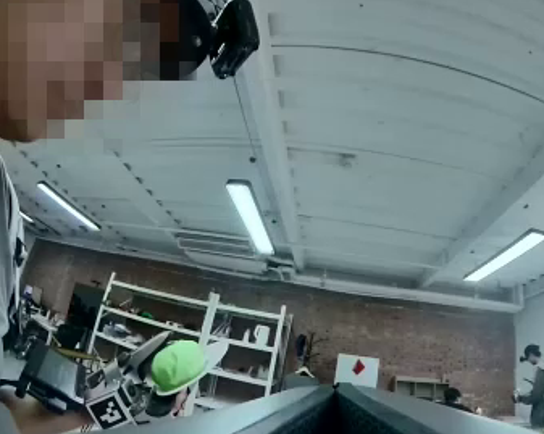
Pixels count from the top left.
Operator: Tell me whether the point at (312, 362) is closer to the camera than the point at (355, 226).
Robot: nope
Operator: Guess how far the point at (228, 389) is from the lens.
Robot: 3.06 m
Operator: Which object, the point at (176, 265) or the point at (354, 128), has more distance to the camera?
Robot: the point at (176, 265)
